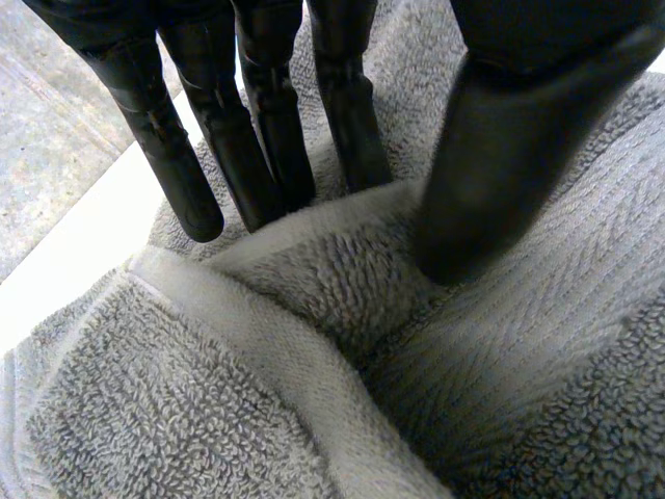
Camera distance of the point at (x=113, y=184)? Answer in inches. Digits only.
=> 20.7
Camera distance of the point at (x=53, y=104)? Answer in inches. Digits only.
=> 21.2
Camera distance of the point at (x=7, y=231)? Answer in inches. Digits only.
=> 20.1
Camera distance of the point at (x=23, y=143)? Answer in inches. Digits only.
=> 20.4
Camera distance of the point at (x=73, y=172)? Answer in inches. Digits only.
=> 22.0
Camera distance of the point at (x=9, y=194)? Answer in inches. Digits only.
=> 20.1
